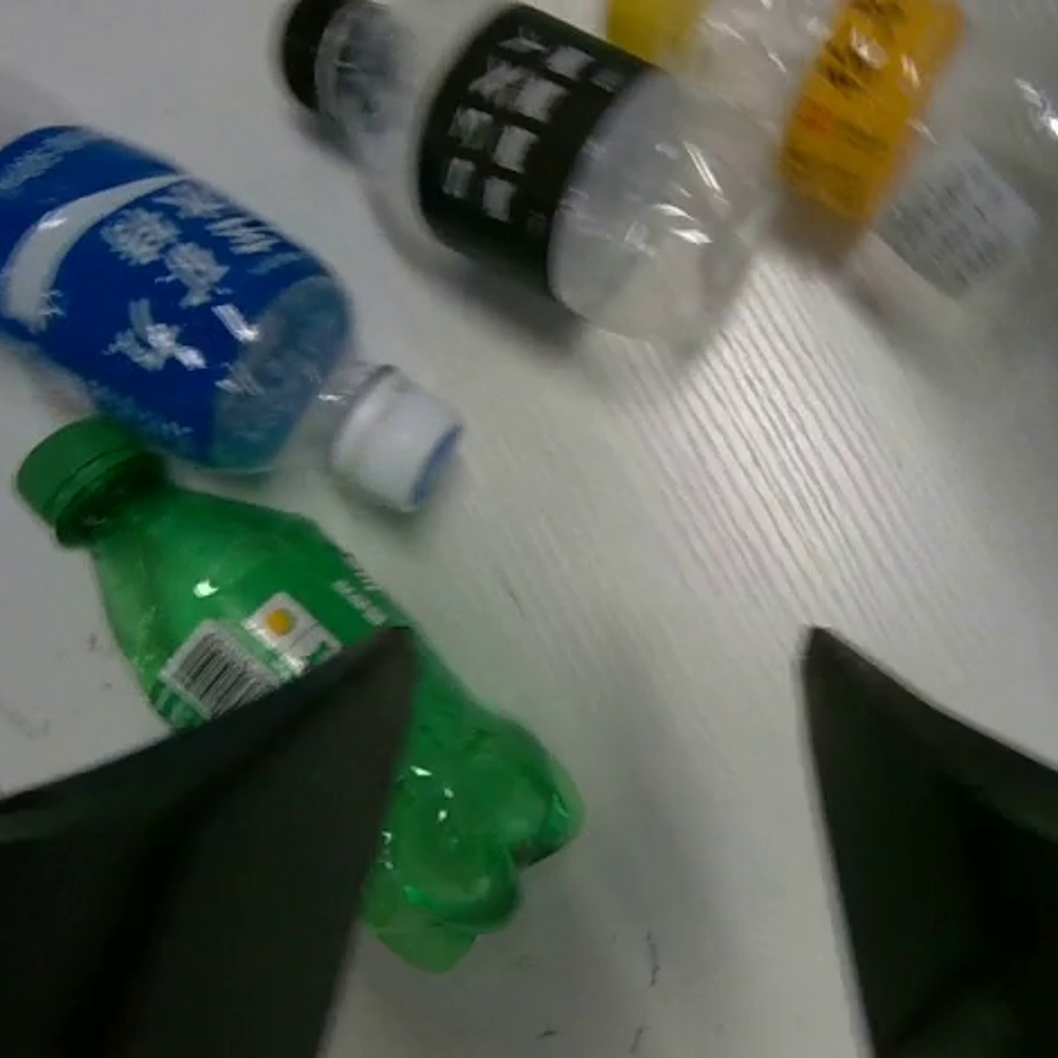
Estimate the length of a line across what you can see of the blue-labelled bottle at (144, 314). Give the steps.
Actual size ≈ 5.9 cm
Endpoints: (91, 403), (219, 191)
Apparent size = √((219 - 91)² + (403 - 191)²) = 248 px
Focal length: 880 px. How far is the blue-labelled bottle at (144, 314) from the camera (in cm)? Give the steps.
Distance = focal length × actual size / apparent size = 880 × 5.9 / 248 = 20.9 cm
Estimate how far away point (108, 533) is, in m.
0.209
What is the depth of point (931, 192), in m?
0.213
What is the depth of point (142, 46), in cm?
25.4
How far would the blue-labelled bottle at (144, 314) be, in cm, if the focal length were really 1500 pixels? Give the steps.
Distance = focal length × actual size / apparent size = 1500 × 5.9 / 248 = 35.7 cm
